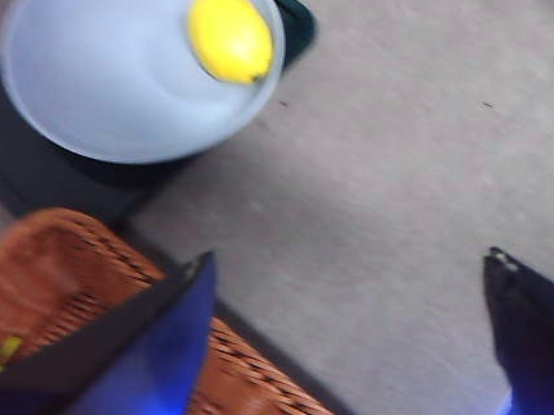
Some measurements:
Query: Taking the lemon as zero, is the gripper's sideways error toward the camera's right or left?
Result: right
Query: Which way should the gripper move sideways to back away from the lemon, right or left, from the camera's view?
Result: right
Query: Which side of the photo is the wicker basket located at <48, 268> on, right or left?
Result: left
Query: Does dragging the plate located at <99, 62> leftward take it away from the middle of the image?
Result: yes
